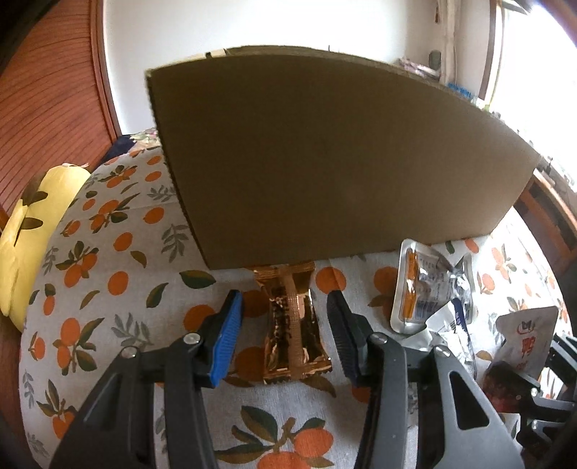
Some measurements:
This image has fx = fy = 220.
Tell me the distance between the camera and pixel (x=241, y=241). Answer in a sentence. -> The distance between the lens and pixel (x=241, y=241) is 11.9 cm.
Tell me the distance between the camera and pixel (x=387, y=86). Answer in a sentence. -> The distance between the lens and pixel (x=387, y=86) is 5.8 cm.
Tell me the distance between the camera and pixel (x=111, y=305). Answer in a sentence. -> The distance between the lens and pixel (x=111, y=305) is 11.4 cm.
Tell me the distance between the camera and pixel (x=149, y=205). Answer in a sentence. -> The distance between the lens and pixel (x=149, y=205) is 17.9 cm.
Tell me the distance between the camera and pixel (x=272, y=353). Answer in a sentence. -> The distance between the lens and pixel (x=272, y=353) is 9.9 cm.
